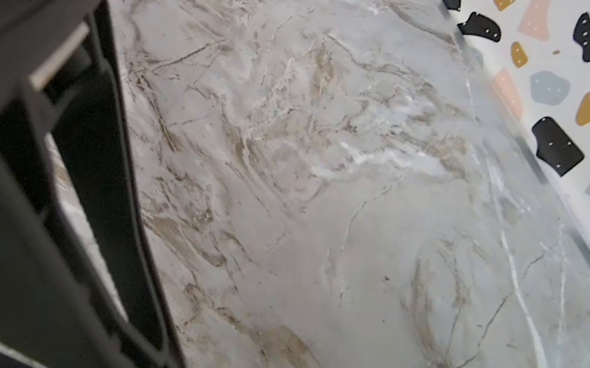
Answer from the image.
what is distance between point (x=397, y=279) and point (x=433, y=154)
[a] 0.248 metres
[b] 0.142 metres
[b] 0.142 metres

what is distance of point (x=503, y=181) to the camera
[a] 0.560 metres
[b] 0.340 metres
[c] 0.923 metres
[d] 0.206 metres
[a] 0.560 metres

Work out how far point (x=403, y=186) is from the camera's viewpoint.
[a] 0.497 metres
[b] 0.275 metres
[a] 0.497 metres

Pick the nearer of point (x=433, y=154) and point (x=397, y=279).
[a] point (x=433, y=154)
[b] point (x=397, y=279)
[b] point (x=397, y=279)

